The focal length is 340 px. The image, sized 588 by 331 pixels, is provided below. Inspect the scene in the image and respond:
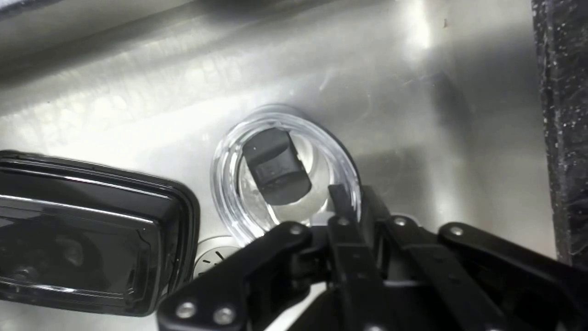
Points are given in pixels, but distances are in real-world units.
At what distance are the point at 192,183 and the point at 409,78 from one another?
9.16 inches

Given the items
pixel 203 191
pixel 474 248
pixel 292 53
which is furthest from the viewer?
pixel 203 191

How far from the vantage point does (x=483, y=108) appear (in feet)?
1.03

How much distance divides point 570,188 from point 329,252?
171 millimetres

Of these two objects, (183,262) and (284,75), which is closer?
(284,75)

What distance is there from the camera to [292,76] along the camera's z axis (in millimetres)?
312

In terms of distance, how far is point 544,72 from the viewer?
7.26 inches

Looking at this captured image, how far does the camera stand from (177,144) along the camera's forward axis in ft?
1.08

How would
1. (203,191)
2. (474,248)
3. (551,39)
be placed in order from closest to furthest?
(474,248) → (551,39) → (203,191)

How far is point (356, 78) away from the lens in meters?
0.31

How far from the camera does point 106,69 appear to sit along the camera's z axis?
0.31m

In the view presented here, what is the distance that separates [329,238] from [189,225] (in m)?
0.25

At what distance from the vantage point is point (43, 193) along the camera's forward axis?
294 millimetres

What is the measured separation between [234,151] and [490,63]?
0.25 metres

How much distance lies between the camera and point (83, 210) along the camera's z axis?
0.29m

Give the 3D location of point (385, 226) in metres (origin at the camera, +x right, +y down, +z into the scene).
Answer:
(0.035, 0.023, 0.129)

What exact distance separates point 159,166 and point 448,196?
0.960 feet

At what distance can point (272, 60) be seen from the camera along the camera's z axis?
309 mm

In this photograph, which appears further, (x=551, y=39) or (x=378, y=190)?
(x=378, y=190)

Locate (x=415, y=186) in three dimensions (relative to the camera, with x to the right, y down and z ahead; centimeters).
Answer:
(12.3, 1.9, 34.3)

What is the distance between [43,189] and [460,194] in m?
0.40

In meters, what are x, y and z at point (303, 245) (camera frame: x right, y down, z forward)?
(0.003, 0.027, 0.116)

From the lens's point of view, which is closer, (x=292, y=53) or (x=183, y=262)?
(x=292, y=53)
